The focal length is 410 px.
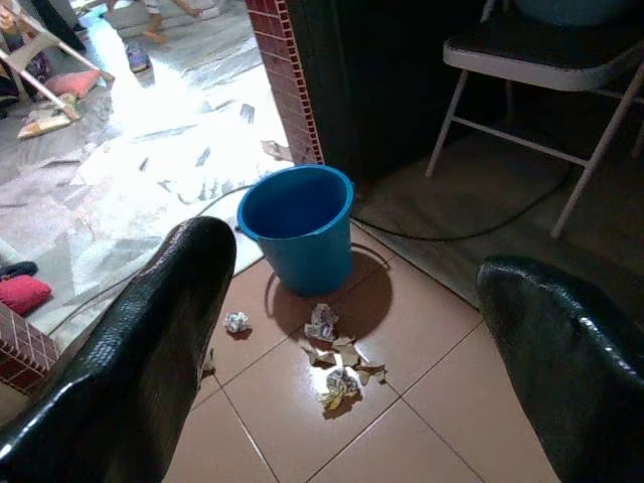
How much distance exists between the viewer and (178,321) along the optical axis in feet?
0.230

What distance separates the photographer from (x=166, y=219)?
142.6cm

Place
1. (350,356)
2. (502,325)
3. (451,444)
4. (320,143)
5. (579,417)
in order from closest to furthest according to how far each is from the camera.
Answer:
(579,417) < (502,325) < (451,444) < (350,356) < (320,143)

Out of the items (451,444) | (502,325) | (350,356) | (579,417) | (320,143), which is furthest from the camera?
(320,143)

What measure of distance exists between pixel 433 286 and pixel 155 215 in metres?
0.999

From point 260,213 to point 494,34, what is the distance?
2.303 feet

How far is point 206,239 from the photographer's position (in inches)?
3.50

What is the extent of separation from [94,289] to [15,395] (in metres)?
0.363

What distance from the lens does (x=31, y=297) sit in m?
1.234

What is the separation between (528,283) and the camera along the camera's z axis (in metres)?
0.080

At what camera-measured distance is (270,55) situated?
1.062 meters

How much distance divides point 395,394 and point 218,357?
0.435 m

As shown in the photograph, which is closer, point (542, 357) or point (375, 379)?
point (542, 357)

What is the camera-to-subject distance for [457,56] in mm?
963

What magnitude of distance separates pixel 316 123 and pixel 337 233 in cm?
36.3

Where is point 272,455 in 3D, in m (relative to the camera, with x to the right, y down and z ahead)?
(-0.109, 0.437, 0.826)

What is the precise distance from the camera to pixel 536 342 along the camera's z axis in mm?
78

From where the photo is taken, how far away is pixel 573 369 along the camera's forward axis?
0.068 metres

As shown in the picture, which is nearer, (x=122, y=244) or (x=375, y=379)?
(x=375, y=379)

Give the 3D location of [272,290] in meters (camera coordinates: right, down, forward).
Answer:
(-0.145, 0.138, 1.112)

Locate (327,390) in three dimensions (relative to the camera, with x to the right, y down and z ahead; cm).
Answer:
(0.4, 32.9, 89.0)

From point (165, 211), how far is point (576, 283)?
1.521m

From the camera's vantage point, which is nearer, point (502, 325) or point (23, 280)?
point (502, 325)
